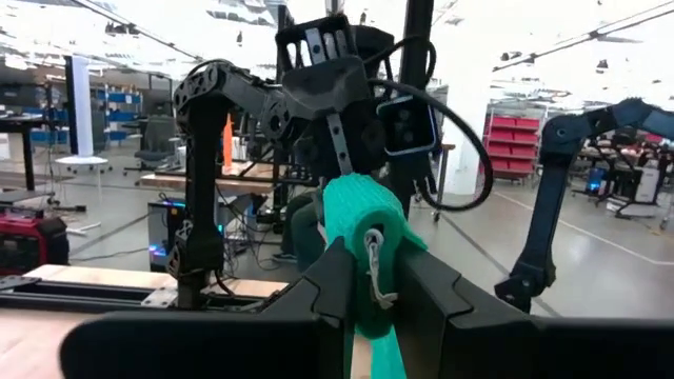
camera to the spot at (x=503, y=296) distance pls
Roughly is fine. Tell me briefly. The spot at (x=503, y=296) has a depth from the camera of 24 in.
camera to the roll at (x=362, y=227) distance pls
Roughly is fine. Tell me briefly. The roll at (x=362, y=227) has a depth from the camera of 4 in.
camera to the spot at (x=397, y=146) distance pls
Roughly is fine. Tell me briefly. The spot at (x=397, y=146) has a depth from the camera of 11 in.
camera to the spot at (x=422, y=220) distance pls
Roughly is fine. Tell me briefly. The spot at (x=422, y=220) has a depth from the camera of 156 in.
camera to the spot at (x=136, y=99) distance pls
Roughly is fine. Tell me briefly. The spot at (x=136, y=99) has a depth from the camera of 196 in.
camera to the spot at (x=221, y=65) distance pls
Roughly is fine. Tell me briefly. The spot at (x=221, y=65) has a depth from the camera of 19 in.
